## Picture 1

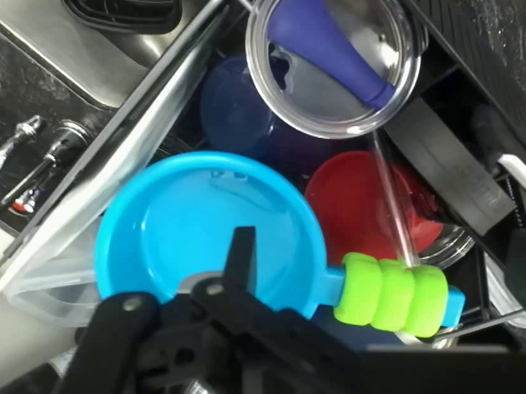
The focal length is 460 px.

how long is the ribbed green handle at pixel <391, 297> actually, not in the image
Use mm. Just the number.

53

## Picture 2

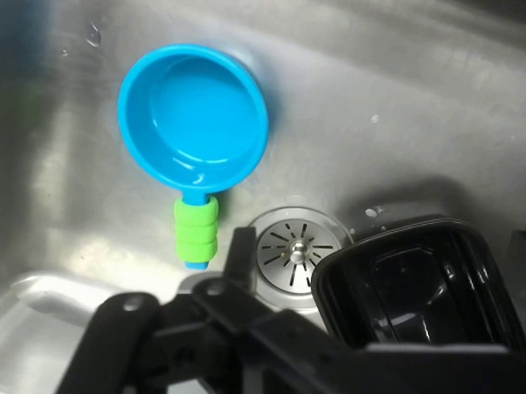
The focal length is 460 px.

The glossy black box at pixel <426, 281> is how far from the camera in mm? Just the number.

427

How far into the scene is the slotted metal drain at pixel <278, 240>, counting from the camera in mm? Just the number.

449

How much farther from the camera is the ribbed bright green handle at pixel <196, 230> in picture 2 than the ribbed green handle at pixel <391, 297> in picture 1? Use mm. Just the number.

164

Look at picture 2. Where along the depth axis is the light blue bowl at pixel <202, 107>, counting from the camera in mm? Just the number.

389

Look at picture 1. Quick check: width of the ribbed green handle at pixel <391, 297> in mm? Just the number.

37

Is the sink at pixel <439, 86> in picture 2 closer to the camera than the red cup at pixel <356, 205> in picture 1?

No.

